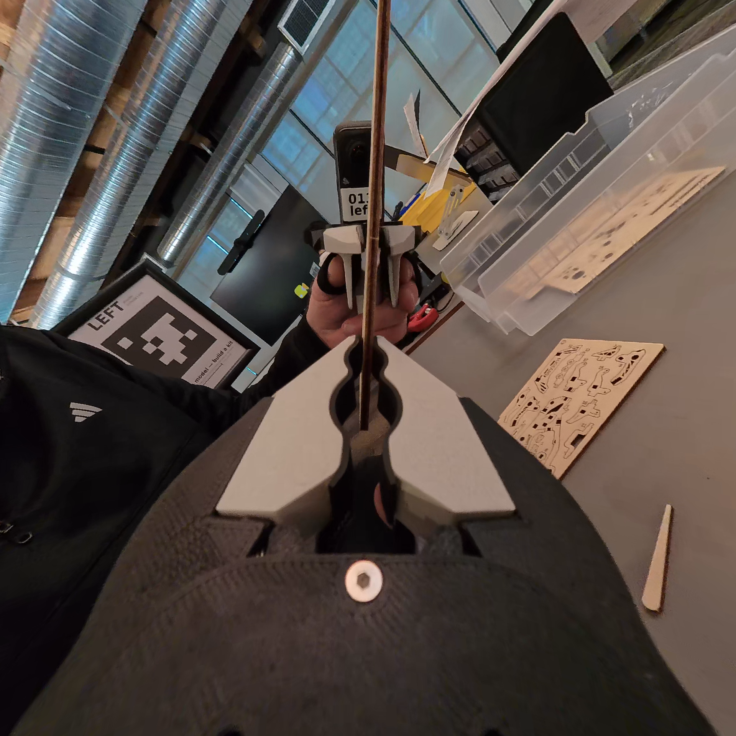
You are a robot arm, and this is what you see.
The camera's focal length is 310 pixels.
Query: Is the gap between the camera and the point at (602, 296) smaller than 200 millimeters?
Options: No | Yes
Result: No
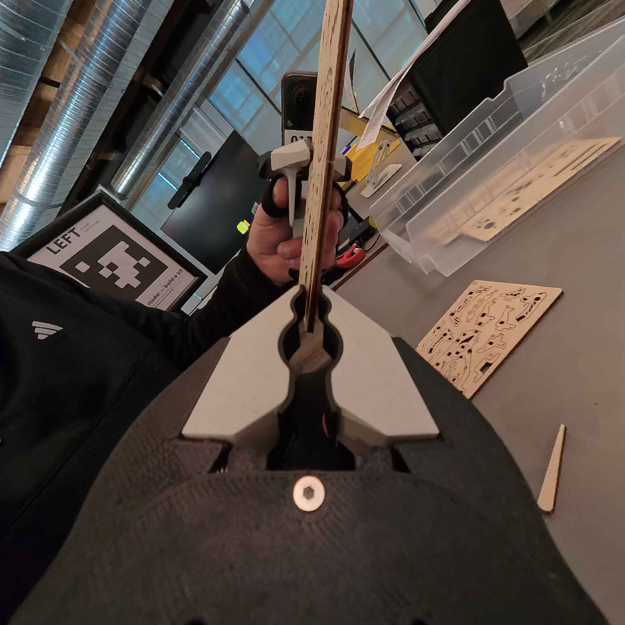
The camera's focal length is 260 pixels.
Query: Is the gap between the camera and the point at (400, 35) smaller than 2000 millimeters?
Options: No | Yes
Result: No
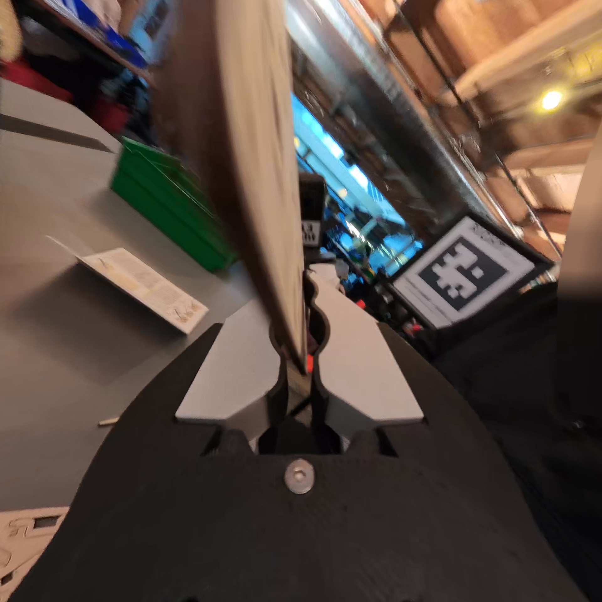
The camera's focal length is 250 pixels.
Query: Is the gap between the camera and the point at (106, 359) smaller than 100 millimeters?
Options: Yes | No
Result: No
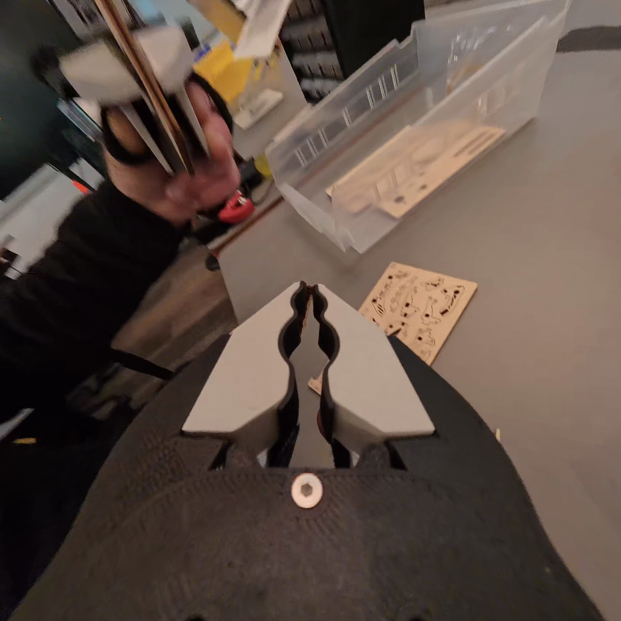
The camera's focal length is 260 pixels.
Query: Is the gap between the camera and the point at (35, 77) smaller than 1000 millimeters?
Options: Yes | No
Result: No
